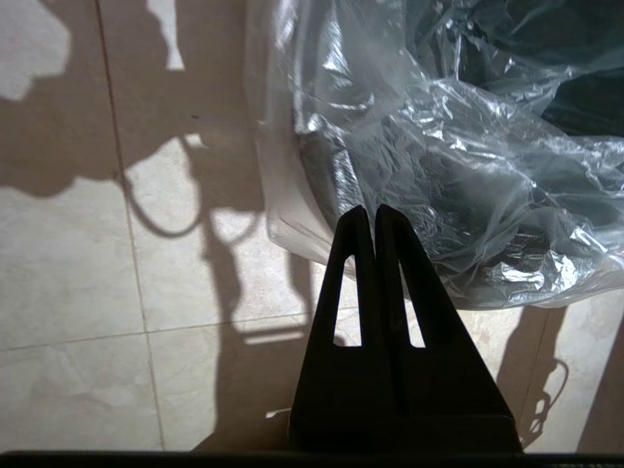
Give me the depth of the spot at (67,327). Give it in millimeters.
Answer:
It's about 492 mm away.
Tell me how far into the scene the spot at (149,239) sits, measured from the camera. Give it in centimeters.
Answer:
I'd estimate 47.9 cm.
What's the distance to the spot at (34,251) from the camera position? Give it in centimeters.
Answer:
Its depth is about 45.5 cm.
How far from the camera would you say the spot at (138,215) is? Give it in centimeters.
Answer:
I'd estimate 46.7 cm.
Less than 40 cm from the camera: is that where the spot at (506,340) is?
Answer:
No
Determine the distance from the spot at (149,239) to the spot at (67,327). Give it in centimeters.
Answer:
That's roughly 14.1 cm.
